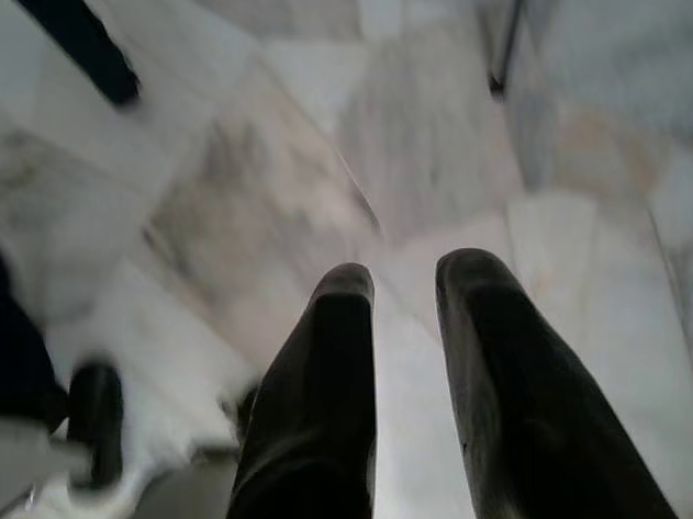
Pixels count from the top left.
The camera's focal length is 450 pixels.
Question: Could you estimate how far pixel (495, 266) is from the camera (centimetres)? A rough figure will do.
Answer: Roughly 10 centimetres from the viewpoint.

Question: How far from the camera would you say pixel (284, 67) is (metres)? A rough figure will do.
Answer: Somewhere near 0.68 metres.

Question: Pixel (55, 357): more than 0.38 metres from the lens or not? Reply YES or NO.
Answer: YES

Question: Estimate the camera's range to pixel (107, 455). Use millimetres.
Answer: Roughly 555 millimetres.

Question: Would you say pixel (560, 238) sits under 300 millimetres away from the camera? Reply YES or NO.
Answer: NO

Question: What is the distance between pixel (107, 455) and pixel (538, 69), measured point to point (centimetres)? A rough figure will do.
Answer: About 83 centimetres, straight-line.

